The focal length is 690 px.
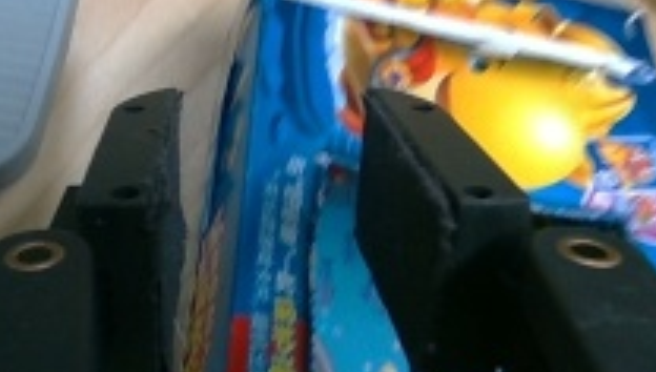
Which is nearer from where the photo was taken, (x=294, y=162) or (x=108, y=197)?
(x=108, y=197)

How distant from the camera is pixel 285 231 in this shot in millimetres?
106

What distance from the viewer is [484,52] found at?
0.147 metres

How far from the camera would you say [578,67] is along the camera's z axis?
152 mm

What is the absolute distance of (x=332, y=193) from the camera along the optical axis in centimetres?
11.4

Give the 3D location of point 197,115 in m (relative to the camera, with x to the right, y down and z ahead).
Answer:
(-0.032, -0.017, 0.162)

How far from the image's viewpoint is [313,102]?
126mm

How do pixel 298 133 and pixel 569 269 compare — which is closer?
pixel 569 269

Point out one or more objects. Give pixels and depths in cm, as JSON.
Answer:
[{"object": "carton", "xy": [506, 105], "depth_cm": 14.4}]

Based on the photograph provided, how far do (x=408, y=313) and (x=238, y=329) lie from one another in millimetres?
26

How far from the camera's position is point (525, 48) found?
0.147m

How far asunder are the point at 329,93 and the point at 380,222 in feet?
0.129

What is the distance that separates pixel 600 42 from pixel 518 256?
0.306 feet

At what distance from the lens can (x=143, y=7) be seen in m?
0.171

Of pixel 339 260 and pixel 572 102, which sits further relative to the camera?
pixel 572 102

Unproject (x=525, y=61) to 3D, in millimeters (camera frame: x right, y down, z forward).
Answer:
(40, -26, 150)

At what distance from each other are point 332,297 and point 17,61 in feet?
0.232

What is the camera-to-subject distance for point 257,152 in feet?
0.379
